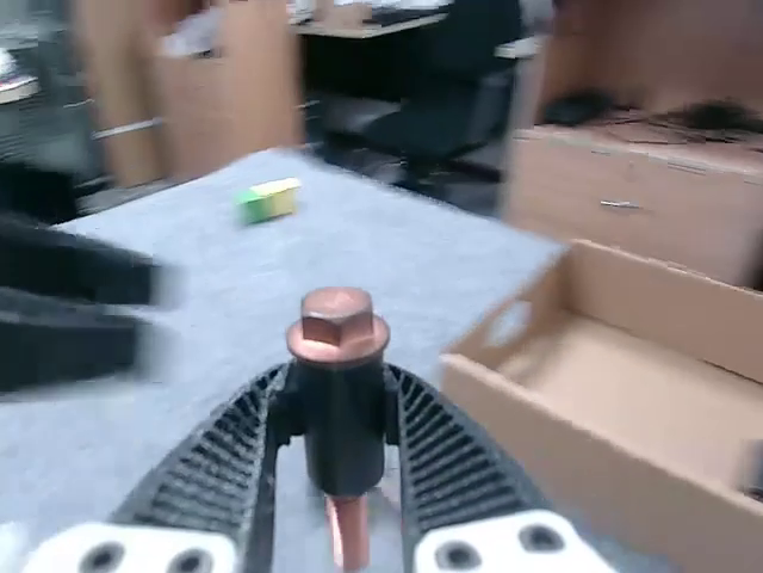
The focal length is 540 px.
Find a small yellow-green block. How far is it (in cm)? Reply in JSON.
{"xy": [264, 202], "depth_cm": 60.7}
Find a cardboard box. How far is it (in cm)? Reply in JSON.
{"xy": [621, 388], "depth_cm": 36.6}
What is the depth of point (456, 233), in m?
0.56
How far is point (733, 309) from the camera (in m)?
0.36
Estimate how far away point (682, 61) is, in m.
1.10
